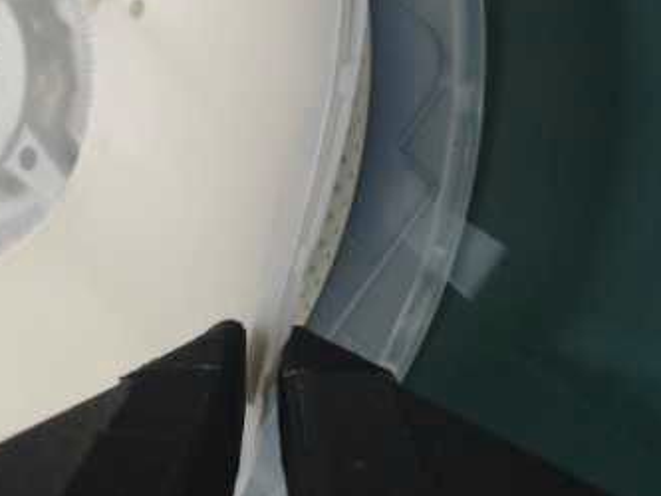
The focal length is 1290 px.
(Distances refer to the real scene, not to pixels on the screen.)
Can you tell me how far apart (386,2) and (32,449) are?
0.088 meters

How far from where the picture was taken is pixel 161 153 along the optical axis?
19.0 centimetres

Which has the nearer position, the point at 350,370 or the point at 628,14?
the point at 350,370

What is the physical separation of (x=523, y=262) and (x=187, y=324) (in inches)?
2.04

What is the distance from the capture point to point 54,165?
202 millimetres

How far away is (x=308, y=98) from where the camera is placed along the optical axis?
0.575 ft

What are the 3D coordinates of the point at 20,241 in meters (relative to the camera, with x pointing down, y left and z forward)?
(-0.001, 0.050, 0.207)

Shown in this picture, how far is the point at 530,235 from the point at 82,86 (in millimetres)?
75

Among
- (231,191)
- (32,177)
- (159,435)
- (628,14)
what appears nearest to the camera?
(159,435)

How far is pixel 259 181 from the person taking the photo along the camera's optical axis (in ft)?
0.591

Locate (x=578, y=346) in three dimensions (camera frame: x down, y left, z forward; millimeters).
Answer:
(12, -31, 162)

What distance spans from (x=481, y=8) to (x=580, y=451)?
0.187 ft

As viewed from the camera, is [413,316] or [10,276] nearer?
[413,316]

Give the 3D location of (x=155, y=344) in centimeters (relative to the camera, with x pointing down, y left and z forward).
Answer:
(1.4, 2.6, 19.2)

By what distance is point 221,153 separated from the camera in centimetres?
18.4

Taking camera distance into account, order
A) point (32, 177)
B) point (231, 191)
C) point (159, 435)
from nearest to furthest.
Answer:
point (159, 435) → point (231, 191) → point (32, 177)

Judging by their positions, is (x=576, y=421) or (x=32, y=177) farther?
(x=32, y=177)

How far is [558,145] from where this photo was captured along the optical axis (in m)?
0.163

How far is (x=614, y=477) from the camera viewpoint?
6.31 inches

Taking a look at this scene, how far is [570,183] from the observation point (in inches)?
6.39

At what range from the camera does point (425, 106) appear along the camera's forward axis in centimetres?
17.0

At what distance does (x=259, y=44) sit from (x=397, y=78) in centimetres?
2.1

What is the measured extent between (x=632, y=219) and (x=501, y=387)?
27mm
